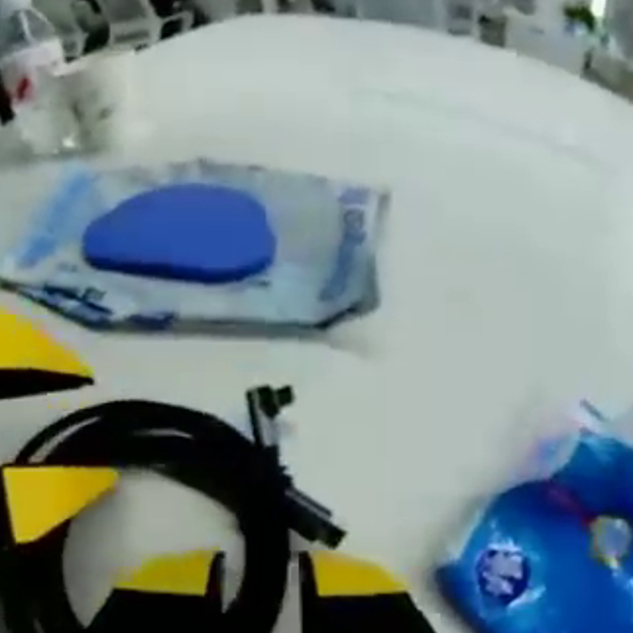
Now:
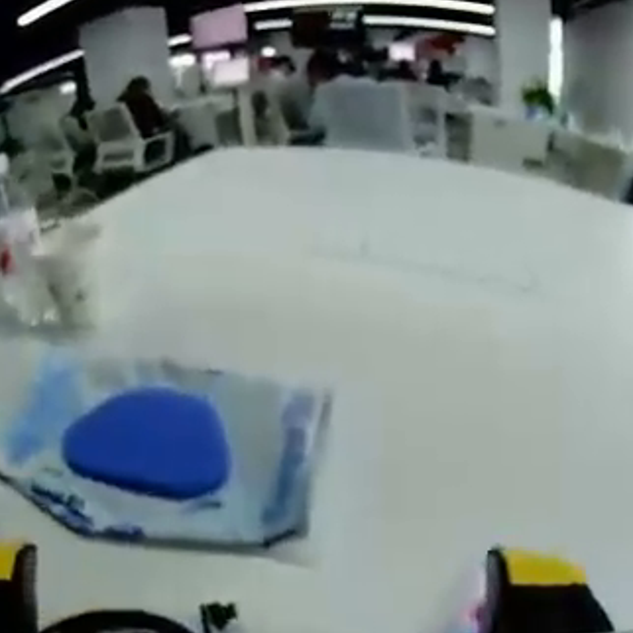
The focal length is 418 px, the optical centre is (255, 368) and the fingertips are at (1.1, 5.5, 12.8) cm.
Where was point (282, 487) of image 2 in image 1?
[341, 266]
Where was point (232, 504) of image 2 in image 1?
[282, 283]
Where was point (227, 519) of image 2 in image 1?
[276, 299]
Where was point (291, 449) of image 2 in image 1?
[350, 229]
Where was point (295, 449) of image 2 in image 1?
[355, 229]
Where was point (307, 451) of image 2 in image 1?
[368, 233]
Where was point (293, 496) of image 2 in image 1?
[355, 273]
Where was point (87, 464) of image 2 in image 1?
[109, 256]
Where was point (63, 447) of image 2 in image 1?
[83, 244]
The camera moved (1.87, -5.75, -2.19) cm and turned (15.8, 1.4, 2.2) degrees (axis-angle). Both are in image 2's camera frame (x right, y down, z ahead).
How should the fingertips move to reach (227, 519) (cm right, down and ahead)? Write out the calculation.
Match in image 1: (276, 299)
Lens distortion: too large to triangulate
Depth ≈ 20.2 cm
Right of the camera ≈ -1.4 cm
Down from the camera ≈ 7.7 cm
Offset = (right, down, depth) - fingertips = (-1.4, 7.7, 20.2) - (1.1, 5.5, 12.8) = (-2.5, 2.2, 7.4) cm
Would closing now pinch that exact spot? no
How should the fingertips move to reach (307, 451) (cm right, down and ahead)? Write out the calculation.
Match in image 1: (368, 233)
Lens distortion: too large to triangulate
Depth ≈ 21.3 cm
Right of the camera = (x - centre x) · depth / focal length = (307 - 255) · 21.3 / 418 = 2.6 cm
Down from the camera = (y - centre y) · depth / focal length = (451 - 368) · 21.3 / 418 = 4.2 cm
Offset = (right, down, depth) - fingertips = (2.6, 4.2, 21.3) - (1.1, 5.5, 12.8) = (1.5, -1.3, 8.5) cm
Would closing now pinch that exact spot? no
